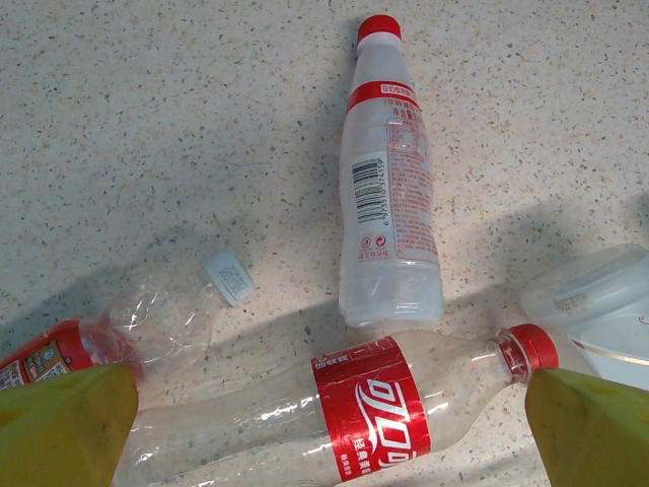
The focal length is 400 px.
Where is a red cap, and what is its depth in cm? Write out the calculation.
Location: (377, 22)
Edges: (359, 29), (398, 26)
Size in pixels = √((398 − 359)² + (29 − 26)²) = 39 px
Real size ≈ 2.6 cm
Depth = focal length × real size ÷ size in pixels = 400 × 2.6 ÷ 39 = 26.7 cm
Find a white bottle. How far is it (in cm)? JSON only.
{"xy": [390, 279], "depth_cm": 19.2}
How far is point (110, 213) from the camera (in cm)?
26.0
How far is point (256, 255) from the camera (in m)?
0.256
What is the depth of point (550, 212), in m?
0.267
